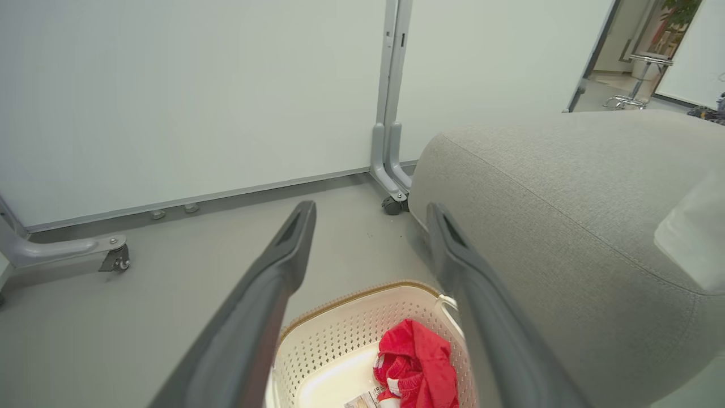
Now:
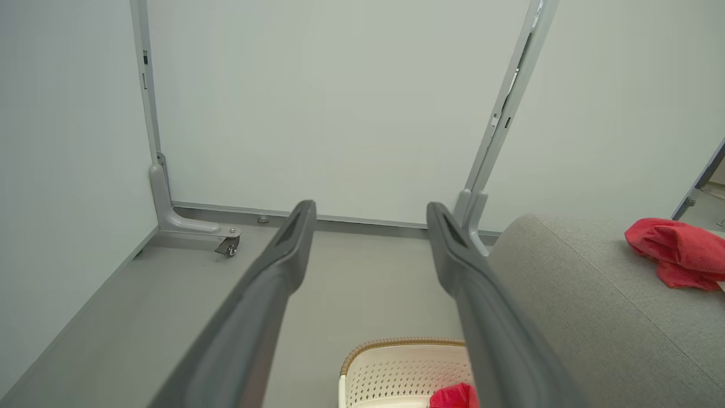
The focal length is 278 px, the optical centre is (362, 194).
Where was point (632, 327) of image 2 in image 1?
[547, 224]
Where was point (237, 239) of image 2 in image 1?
[124, 248]
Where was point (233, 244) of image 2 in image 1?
[120, 256]
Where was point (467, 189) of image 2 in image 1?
[378, 123]
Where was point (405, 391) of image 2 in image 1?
[353, 346]
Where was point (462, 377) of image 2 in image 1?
[406, 314]
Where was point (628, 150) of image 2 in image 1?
[522, 49]
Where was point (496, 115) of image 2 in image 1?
[389, 34]
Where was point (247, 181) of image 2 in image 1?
[115, 175]
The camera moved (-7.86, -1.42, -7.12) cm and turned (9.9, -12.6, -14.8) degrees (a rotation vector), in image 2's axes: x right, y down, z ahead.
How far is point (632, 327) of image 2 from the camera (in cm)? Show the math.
Match in image 1: (547, 224)
Lens distortion: too large to triangulate
Depth by eye ~ 38.7 cm
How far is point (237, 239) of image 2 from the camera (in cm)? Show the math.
Match in image 1: (124, 248)
Lens distortion: too large to triangulate
Depth by eye ~ 79.3 cm
